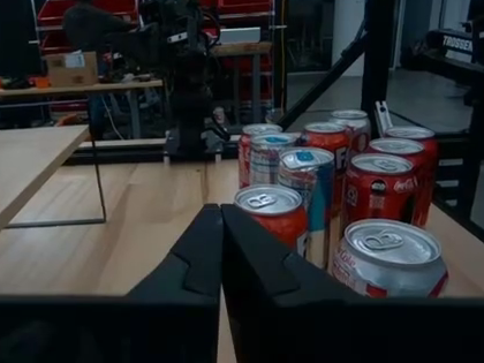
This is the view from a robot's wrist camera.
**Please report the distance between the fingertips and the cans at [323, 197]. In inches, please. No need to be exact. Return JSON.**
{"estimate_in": 11}

